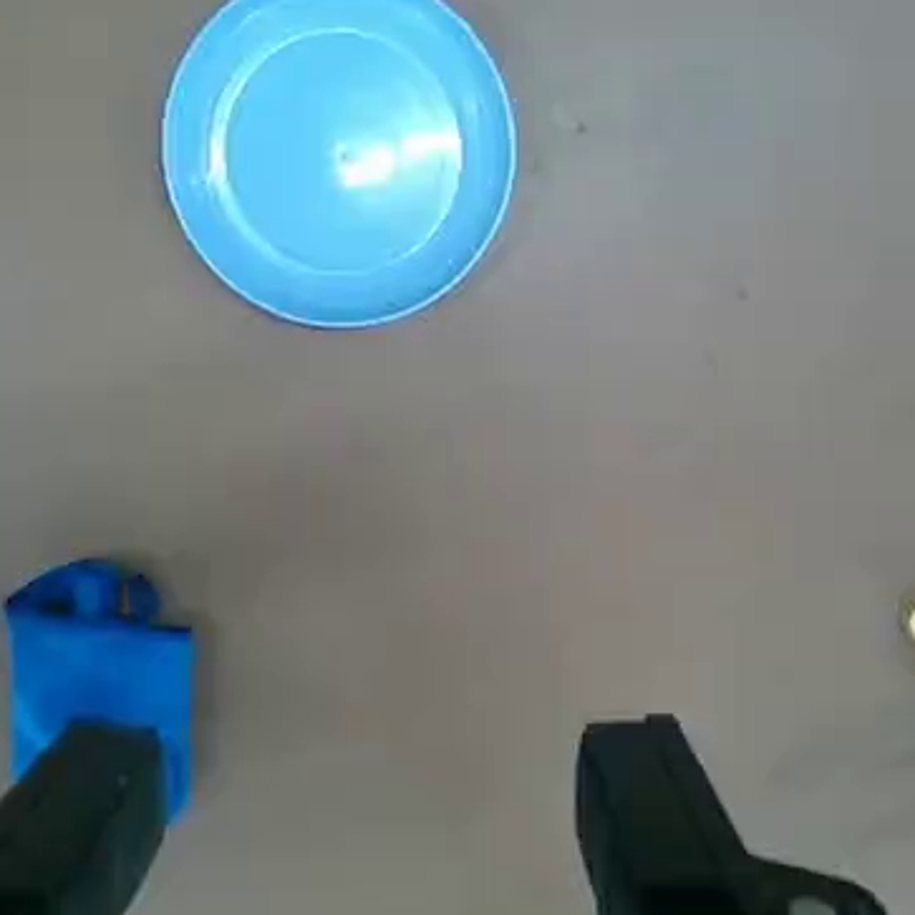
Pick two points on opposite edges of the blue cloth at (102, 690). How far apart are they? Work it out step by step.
Real size ≈ 10.8 cm
Edges: (11, 690), (195, 690)
Size in the image = 195 - 11 = 184 px
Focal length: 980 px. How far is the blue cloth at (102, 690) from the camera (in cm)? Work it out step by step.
Depth = focal length * real size / size in the image = 980 * 10.8 / 184 = 57.5 cm
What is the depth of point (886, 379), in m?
0.609
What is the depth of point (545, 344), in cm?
59.7
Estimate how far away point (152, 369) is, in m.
0.591
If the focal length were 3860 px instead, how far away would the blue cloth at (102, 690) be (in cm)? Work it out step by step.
Depth = focal length * real size / size in the image = 3860 * 10.8 / 184 = 226.6 cm
